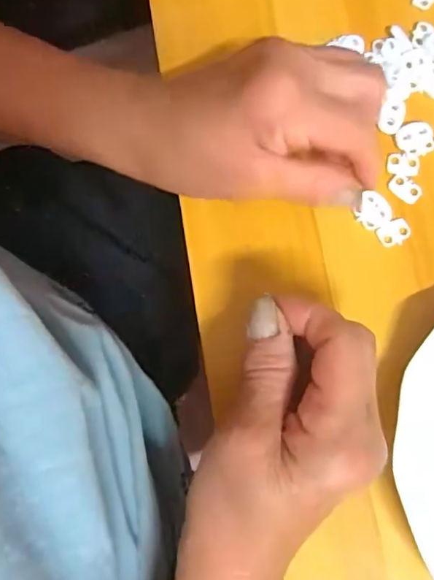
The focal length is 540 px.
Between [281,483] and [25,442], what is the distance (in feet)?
0.322

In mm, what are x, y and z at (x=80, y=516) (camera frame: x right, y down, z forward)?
(-51, 86, 218)

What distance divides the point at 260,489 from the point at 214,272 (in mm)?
132

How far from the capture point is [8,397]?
0.218m

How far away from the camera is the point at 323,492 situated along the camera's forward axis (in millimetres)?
202

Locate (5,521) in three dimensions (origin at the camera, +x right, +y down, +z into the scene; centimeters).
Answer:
(-7.2, 7.9, 19.9)

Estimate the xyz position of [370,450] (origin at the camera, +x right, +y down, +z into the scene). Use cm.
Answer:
(6.0, 6.2, 21.0)

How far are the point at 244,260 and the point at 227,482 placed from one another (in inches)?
5.11

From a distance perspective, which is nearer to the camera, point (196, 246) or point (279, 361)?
point (279, 361)

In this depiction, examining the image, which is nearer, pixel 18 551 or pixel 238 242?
pixel 18 551

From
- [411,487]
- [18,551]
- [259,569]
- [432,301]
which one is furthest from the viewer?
[432,301]

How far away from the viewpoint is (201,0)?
0.455 m

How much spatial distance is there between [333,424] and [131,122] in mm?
160

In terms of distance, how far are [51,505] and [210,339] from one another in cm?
12.2

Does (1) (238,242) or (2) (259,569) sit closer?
(2) (259,569)

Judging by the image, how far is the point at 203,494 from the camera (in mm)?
222

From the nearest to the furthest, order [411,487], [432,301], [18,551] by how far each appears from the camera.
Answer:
[18,551] → [411,487] → [432,301]

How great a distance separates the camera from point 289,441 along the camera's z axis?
209 millimetres

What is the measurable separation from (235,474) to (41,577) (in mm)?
76

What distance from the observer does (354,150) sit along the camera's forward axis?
25.4cm

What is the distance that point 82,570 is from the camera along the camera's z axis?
0.700ft

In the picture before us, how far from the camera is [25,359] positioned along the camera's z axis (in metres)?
0.224

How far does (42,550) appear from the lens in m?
0.208
